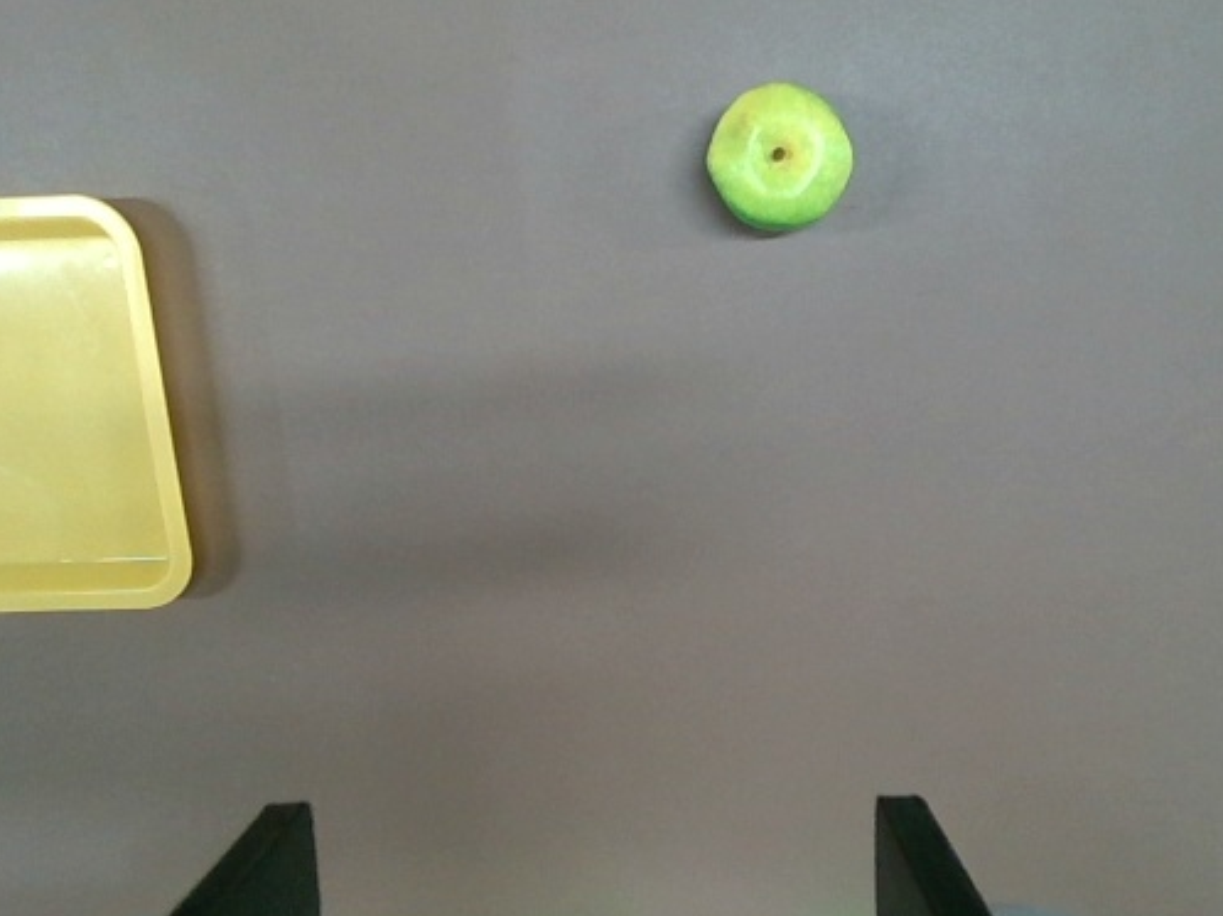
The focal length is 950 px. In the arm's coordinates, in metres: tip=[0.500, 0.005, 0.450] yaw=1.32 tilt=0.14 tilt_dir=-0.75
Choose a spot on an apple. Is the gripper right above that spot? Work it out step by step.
Apple: pixel (782, 155)
Where the gripper would land: (682, 394)
Gap right in the image ≈ 0.056 m
Gap up in the image ≈ 0.139 m
Image right, in the arm's axes = (cos(yaw), sin(yaw)) = (cos(1.32), sin(1.32)) = (0.248, 0.969)
Image up, in the arm's axes = (-sin(yaw), cos(yaw)) = (-0.969, 0.248)
Move = gap right × image right + gap up × image up = 0.056 × (0.248, 0.969) + 0.139 × (-0.969, 0.248) = (-0.121, 0.089) m
Target = tip + move = (0.500, 0.005) + (-0.121, 0.089) = (0.379, 0.094) m
Distance to move = √((-0.121)² + 0.089²) = 0.150 m
Lined up (within 0.02 m)? 0.150 ≥ 0.02, so no
